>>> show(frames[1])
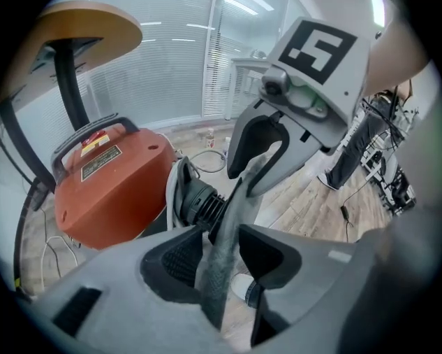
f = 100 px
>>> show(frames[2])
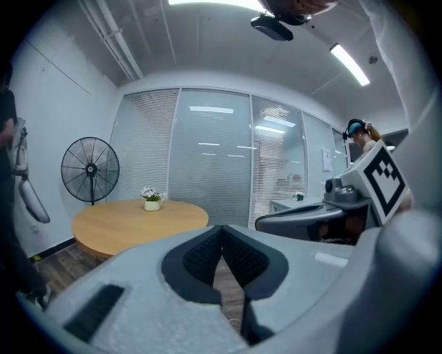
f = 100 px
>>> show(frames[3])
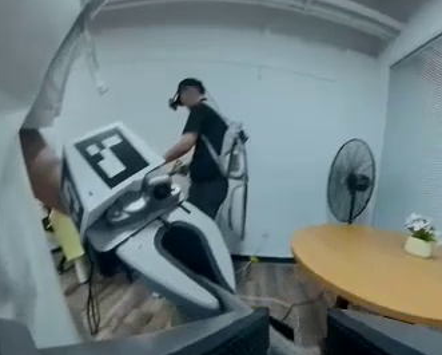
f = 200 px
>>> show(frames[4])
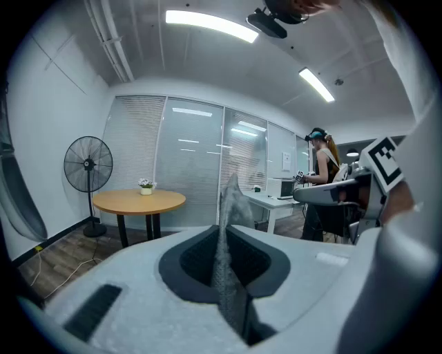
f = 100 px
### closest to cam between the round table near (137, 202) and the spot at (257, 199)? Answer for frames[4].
The round table near (137, 202).

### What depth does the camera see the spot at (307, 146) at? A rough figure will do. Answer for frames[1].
Around 0.08 m.

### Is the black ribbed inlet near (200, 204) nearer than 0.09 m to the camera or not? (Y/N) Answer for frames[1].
N.

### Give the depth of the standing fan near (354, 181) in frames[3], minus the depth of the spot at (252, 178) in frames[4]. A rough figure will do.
-0.61 m.

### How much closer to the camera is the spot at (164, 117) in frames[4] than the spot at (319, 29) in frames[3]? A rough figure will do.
0.38 m.

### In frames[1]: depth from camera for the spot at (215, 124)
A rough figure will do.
Around 1.16 m.

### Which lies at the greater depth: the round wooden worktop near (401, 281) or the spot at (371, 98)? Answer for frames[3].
The spot at (371, 98).

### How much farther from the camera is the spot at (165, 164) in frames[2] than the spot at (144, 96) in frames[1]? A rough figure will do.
0.53 m.

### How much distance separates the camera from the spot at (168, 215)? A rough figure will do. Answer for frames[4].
Around 1.58 m.

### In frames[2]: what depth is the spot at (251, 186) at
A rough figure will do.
Around 1.37 m.

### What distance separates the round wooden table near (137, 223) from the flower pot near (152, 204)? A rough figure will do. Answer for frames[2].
Around 0.25 m.

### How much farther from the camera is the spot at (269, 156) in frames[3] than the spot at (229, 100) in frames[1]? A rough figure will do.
0.88 m.

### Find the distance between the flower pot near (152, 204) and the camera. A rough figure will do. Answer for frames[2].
Around 0.72 m.

